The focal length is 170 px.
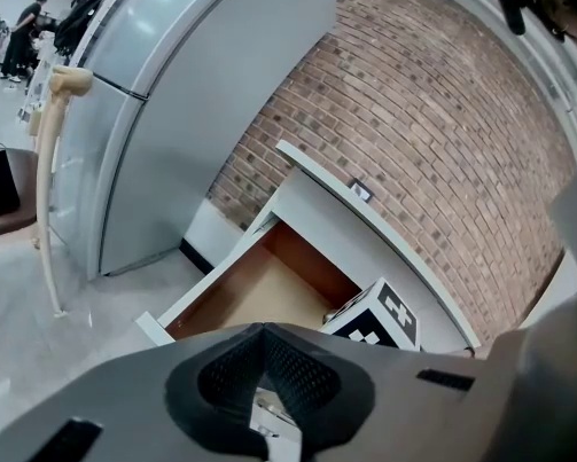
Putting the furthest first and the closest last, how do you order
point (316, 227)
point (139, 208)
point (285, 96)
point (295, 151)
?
point (285, 96), point (139, 208), point (316, 227), point (295, 151)

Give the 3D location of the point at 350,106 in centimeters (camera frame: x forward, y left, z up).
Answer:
(68.7, -29.1, 55.8)

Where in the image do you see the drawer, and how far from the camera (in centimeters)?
(251,290), 33.5 centimeters

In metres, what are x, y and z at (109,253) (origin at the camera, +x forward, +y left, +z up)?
(0.423, 0.633, -0.075)

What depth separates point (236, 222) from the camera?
87.6cm

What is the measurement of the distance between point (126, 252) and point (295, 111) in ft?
3.146

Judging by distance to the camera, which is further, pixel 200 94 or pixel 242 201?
pixel 242 201

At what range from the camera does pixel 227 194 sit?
85.6cm

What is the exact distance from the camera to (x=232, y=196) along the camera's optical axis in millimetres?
854

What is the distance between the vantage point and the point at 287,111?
0.735m

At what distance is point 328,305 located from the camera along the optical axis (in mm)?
395

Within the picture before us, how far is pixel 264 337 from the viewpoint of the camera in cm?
9.5

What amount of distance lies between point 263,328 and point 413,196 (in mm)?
874

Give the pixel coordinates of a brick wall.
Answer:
[411,120]

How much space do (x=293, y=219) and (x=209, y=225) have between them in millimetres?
748

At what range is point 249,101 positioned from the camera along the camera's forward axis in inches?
23.01

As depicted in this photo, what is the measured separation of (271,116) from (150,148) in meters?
0.578

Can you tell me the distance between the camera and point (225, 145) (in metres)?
0.664

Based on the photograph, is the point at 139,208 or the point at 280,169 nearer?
the point at 139,208
